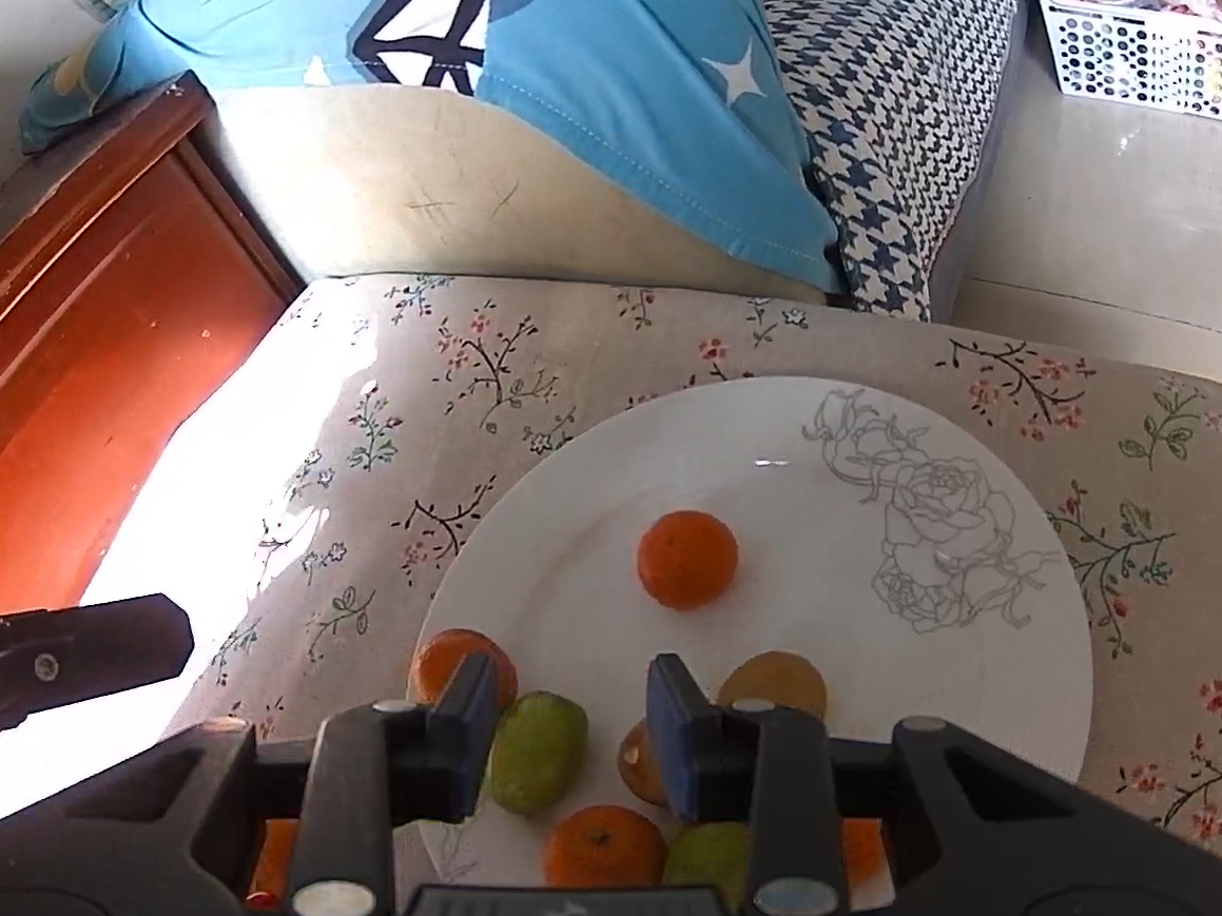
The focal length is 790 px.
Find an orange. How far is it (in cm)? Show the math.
Pixel: (689, 557)
Endpoints: (650, 595), (723, 523)
Size in pixels = √((723 − 650)² + (595 − 523)²) = 103 px
True size ≈ 3.1 cm
Depth = focal length × true size / size in pixels = 790 × 3.1 / 103 = 23.8 cm
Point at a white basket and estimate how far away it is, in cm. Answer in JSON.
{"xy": [1168, 61], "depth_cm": 68.0}
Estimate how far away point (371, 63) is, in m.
0.293
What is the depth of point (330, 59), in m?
0.302
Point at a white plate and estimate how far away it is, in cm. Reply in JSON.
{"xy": [893, 551], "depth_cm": 22.3}
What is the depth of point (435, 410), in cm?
34.7
